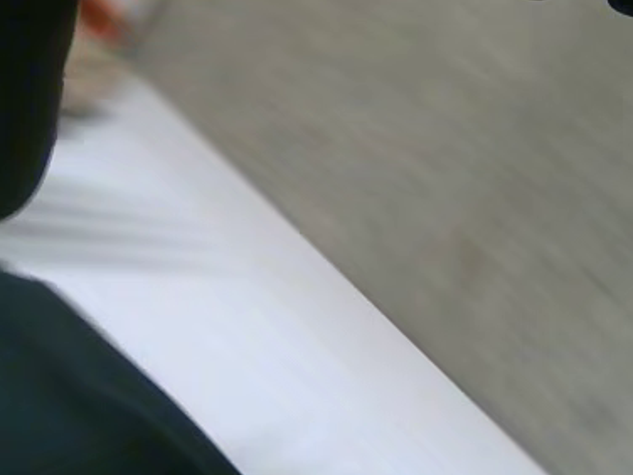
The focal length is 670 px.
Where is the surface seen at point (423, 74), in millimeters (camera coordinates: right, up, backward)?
(118, 179, -716)

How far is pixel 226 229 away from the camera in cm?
63.1

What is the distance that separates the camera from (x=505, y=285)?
655 millimetres

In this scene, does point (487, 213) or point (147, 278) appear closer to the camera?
point (147, 278)

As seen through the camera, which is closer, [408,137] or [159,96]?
[408,137]

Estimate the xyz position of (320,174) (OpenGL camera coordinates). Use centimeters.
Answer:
(0.5, 7.4, -77.4)

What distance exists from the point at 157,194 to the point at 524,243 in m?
0.352

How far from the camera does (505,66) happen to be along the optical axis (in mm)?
669

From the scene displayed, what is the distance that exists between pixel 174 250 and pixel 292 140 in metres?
0.314

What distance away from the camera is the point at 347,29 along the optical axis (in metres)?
0.769

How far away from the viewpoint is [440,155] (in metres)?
0.699

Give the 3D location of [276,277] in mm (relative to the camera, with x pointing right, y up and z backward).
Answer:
(-35, -35, -614)

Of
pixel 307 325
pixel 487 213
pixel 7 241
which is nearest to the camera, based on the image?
pixel 7 241

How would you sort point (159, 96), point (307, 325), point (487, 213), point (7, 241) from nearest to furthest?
point (7, 241) → point (307, 325) → point (487, 213) → point (159, 96)

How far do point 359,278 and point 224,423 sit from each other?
0.379 meters

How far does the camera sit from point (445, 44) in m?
0.706

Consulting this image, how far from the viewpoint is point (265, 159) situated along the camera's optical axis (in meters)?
0.816

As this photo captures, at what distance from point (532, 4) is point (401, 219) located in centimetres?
26.5

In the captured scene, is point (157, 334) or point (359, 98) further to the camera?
point (359, 98)

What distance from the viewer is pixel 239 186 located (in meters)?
0.790

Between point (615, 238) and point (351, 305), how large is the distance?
0.261 metres

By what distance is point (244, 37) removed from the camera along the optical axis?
2.787 feet

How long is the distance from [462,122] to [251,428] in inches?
16.71
